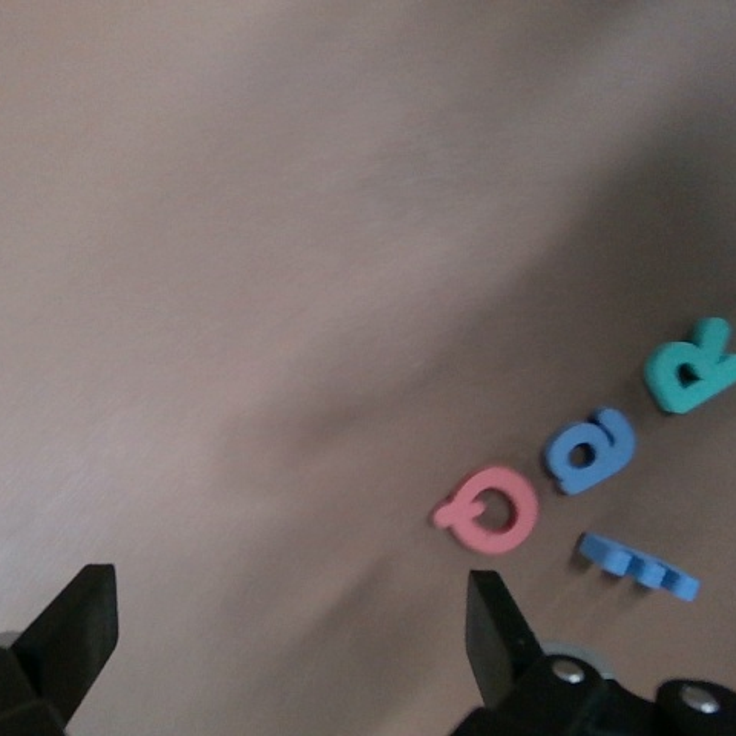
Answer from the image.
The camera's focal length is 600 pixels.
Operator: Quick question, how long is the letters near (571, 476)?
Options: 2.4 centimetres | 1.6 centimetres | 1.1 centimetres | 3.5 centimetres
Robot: 3.5 centimetres
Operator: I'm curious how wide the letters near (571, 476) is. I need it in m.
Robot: 0.024 metres
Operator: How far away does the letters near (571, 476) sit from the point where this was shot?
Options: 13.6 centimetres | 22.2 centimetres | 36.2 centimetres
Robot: 22.2 centimetres
